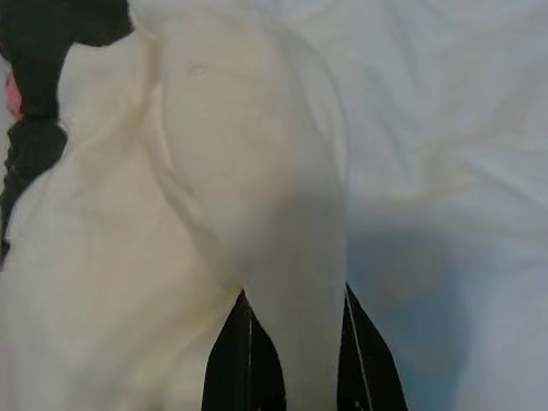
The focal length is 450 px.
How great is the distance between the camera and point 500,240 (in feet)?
0.455

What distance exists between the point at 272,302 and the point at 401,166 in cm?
9.1

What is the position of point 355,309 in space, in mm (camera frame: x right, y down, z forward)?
(13, 17, 76)

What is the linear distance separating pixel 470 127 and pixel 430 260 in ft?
0.208

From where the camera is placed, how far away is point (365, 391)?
0.069 meters

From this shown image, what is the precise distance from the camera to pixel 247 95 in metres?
0.093

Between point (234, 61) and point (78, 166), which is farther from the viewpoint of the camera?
point (78, 166)

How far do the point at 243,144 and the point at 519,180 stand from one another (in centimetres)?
10.3

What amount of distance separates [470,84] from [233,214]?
0.424ft

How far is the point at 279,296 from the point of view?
7.5 centimetres

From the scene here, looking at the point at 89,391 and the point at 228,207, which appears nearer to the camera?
the point at 228,207

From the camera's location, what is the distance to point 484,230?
138 millimetres

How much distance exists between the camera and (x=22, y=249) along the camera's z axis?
0.143 meters

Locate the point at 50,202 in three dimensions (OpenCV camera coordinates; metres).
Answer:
(-0.075, -0.001, 0.147)

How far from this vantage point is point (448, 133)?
0.535 feet

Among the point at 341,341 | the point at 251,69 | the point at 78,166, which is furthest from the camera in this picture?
the point at 78,166

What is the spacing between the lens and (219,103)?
0.307 feet

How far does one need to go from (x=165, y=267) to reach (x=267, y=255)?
0.170 ft

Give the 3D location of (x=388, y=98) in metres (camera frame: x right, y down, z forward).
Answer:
(0.044, -0.041, 0.173)

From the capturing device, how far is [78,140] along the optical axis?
0.157 m

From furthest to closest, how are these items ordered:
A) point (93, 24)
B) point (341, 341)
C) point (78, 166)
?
point (93, 24) → point (78, 166) → point (341, 341)

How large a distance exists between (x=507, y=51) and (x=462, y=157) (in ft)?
0.176

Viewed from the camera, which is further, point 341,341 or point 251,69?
point 251,69
